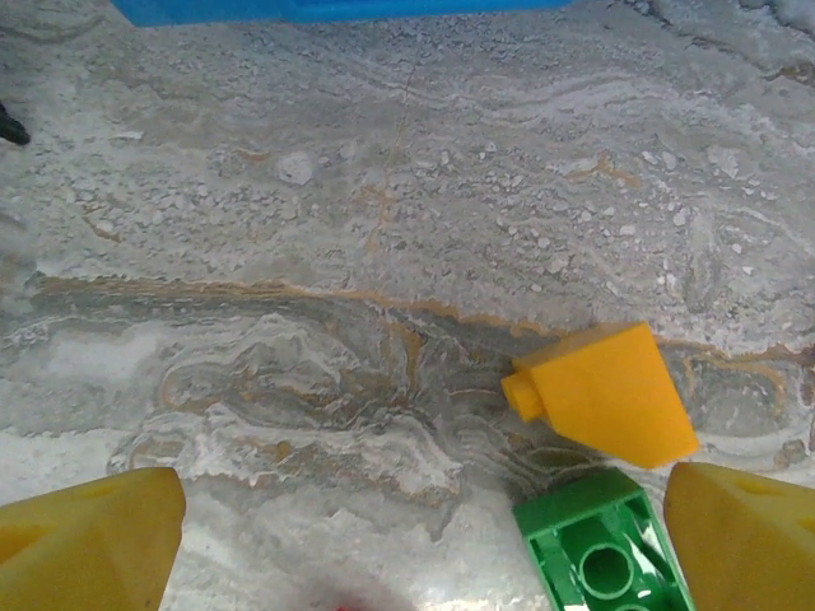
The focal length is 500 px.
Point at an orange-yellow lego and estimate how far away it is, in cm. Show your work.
Position in the image: (613, 392)
Edges: (553, 429), (670, 377)
Size in pixels = √((670 - 553)² + (429 - 377)²) = 128 px
Real size ≈ 2.9 cm
Depth = focal length · real size / size in pixels = 500 · 2.9 / 128 = 11.3 cm
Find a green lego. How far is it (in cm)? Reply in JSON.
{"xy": [604, 559], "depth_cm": 12.5}
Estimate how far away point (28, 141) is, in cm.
15.5
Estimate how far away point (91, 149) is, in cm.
15.4
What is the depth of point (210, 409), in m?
0.149
